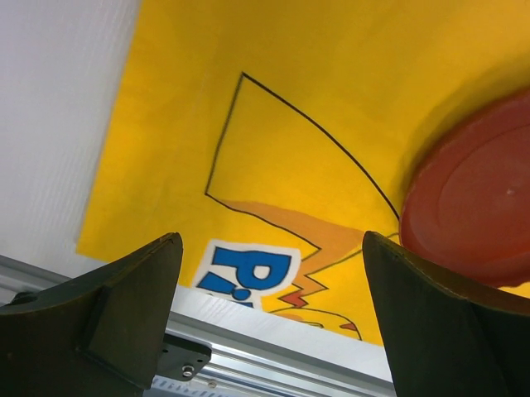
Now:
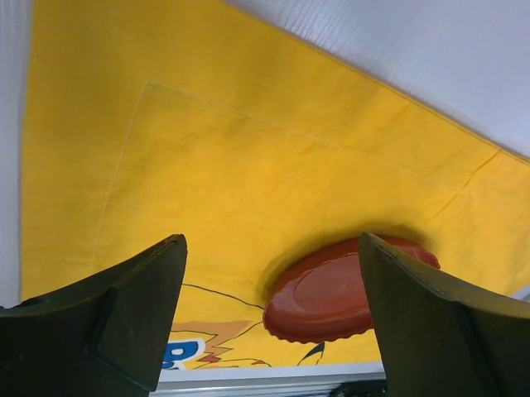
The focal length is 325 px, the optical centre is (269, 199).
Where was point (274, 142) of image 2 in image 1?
out of view
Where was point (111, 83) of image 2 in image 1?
out of view
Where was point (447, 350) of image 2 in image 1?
on the gripper
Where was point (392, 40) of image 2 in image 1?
out of view
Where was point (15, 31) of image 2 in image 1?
out of view
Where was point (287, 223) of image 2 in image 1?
out of view
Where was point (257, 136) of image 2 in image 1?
out of view
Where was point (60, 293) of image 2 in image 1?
on the gripper
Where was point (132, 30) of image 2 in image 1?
out of view
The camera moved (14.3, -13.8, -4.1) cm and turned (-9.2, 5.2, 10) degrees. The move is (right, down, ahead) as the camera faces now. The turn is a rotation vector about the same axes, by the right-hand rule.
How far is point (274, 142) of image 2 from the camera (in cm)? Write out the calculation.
Match in image 1: out of view, so can't triangulate
Depth ≈ 18.5 cm
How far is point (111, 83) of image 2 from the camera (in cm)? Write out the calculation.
Match in image 1: out of view, so can't triangulate
Depth ≈ 14.5 cm
